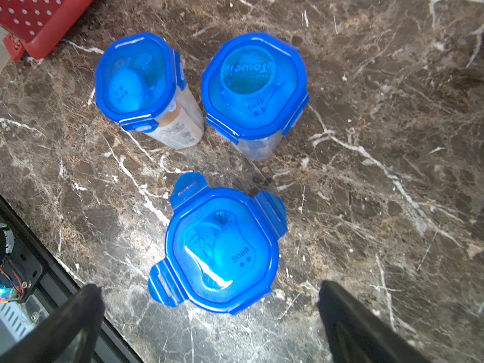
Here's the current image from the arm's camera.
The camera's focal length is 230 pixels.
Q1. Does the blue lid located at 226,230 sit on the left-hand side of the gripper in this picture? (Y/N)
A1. N

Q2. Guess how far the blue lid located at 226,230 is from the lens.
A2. approx. 17.4 centimetres

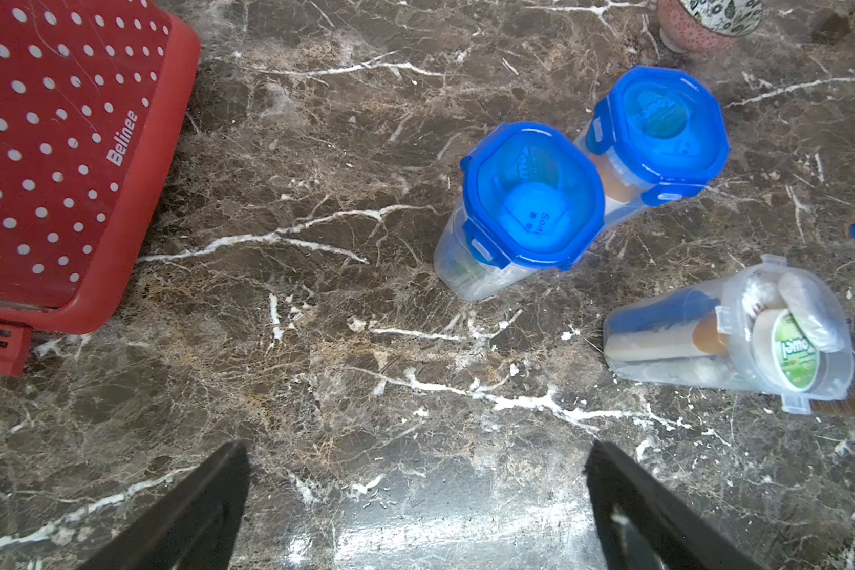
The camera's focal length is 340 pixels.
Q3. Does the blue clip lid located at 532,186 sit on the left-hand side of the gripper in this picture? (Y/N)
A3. N

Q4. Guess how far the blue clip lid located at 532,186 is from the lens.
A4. approx. 19.8 centimetres

